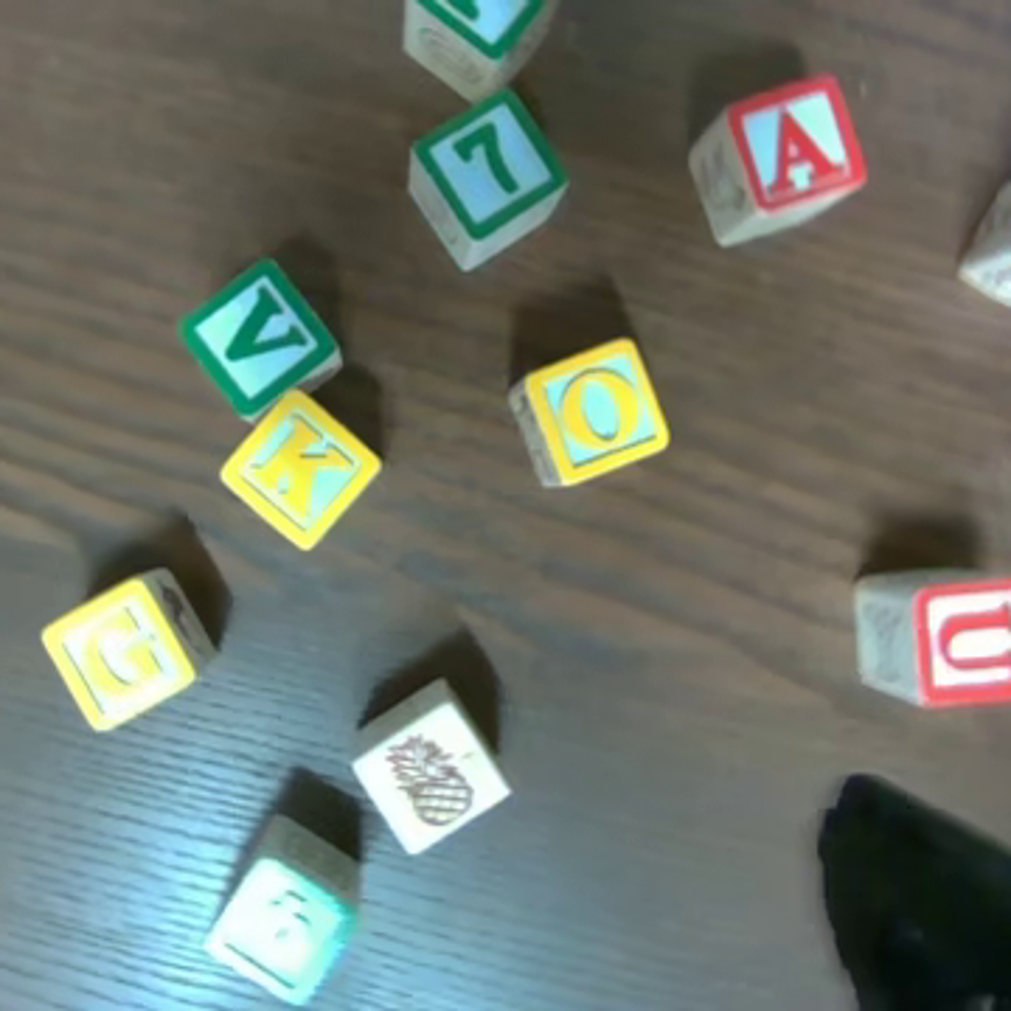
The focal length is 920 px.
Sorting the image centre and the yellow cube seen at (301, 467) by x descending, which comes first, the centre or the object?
The centre.
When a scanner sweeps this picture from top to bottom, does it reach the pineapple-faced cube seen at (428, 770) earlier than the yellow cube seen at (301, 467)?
No.
